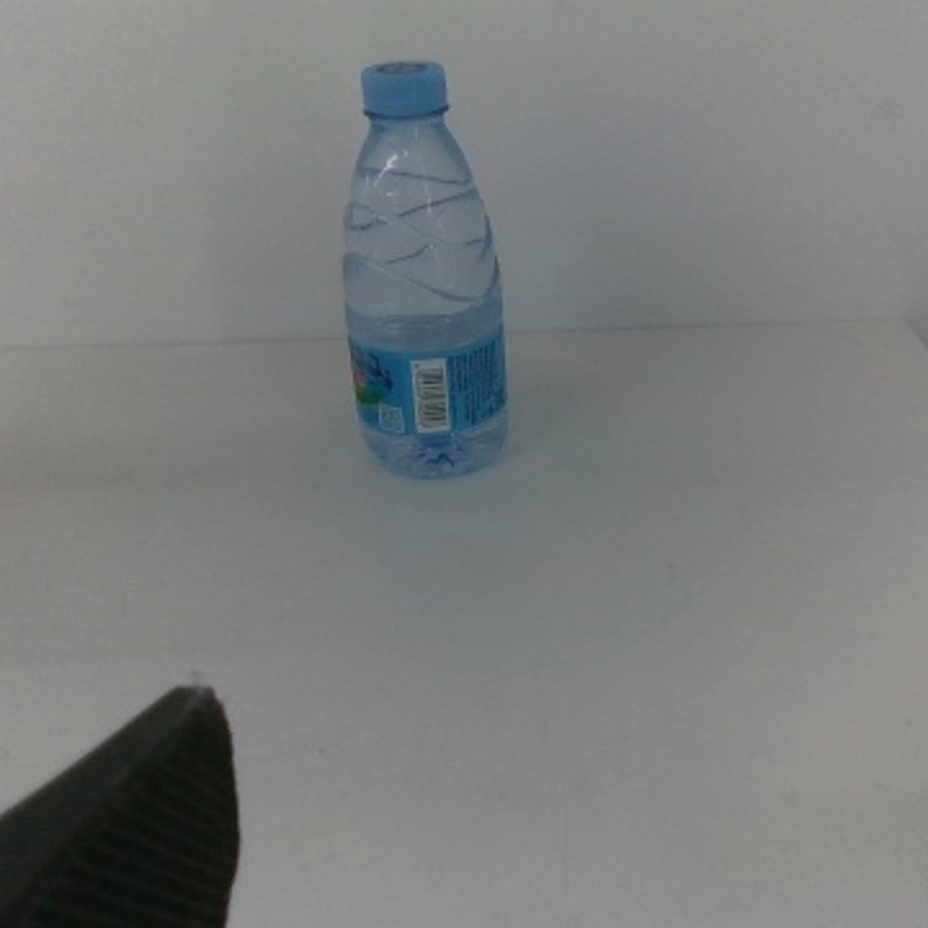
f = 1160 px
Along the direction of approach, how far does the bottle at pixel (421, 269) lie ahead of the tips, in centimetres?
36.0cm.
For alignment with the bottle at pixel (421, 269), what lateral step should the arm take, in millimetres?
Left by 49mm.
